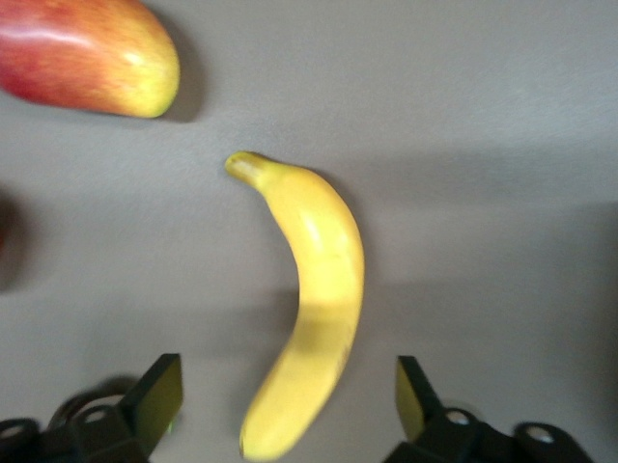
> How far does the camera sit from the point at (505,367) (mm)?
Roughly 238 millimeters.
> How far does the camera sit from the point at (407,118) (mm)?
Roughly 214 millimeters.
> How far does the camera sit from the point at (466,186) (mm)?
Roughly 219 millimeters.
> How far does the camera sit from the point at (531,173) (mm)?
Roughly 215 millimeters.
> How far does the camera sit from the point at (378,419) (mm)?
Roughly 251 millimeters.
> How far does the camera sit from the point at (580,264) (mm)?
Roughly 222 millimeters.
